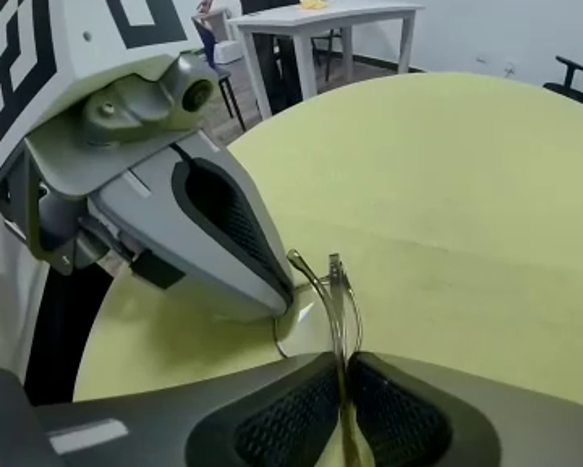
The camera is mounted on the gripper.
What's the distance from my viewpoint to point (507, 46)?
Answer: 114.1 centimetres
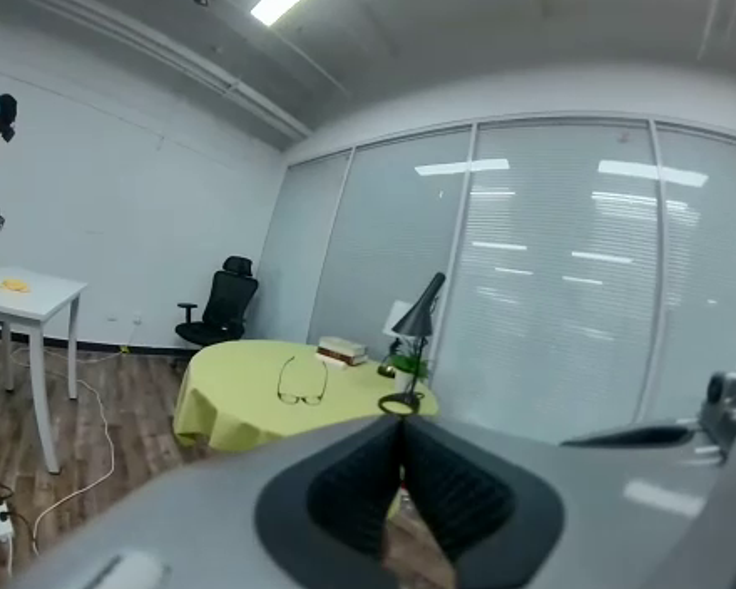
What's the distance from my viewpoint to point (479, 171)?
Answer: 138.6 centimetres
